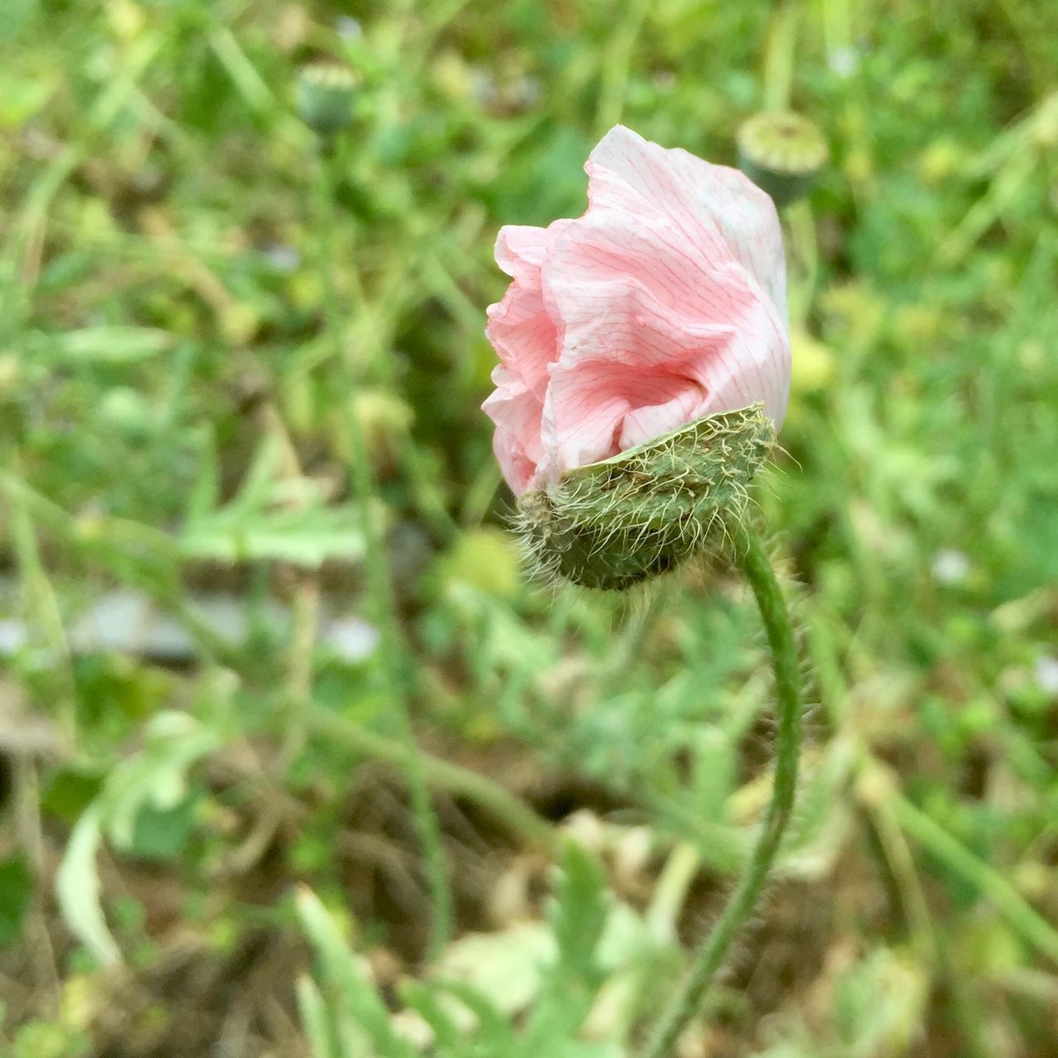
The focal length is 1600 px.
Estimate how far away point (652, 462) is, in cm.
11.3
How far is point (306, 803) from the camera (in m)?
0.25
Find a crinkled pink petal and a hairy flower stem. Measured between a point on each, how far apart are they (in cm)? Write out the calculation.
Crinkled pink petal: pixel (637, 310), depth ≈ 11.3 cm
Hairy flower stem: pixel (382, 580), depth ≈ 19.4 cm
Gap in the image plane ≈ 3.3 cm
Depth gap = 19.4 − 11.3 = 8.1 cm
Straight-line distance = √(gap in the image plane² + depth gap²) = √(3.3² + 8.1²) = 8.7 cm
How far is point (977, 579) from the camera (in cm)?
24.1
